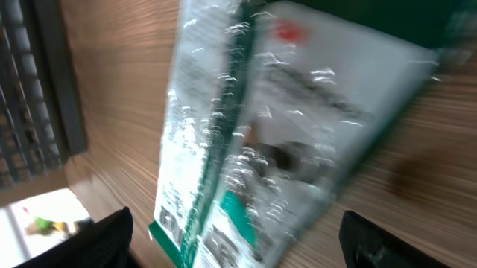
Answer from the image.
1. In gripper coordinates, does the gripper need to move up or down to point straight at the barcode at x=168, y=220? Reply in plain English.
For pointing at the barcode at x=168, y=220, the required vertical shift in the tool frame is down.
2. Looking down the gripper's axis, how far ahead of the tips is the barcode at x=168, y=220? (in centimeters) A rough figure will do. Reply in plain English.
Only counting the approach direction, the barcode at x=168, y=220 is forward of the fingertip plane by 13 cm.
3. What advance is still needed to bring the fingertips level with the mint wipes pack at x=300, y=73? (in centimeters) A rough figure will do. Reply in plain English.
Looking down the gripper's axis, the fingertips are behind the mint wipes pack at x=300, y=73 by 5 cm.
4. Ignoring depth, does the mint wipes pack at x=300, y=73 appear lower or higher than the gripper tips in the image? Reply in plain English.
The mint wipes pack at x=300, y=73 is higher in the image.
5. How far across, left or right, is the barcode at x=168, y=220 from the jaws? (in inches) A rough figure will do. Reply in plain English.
Seen from the wrist camera, the barcode at x=168, y=220 is offset from the fingertips by 3 in to the left.
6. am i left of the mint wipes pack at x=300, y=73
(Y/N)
Y
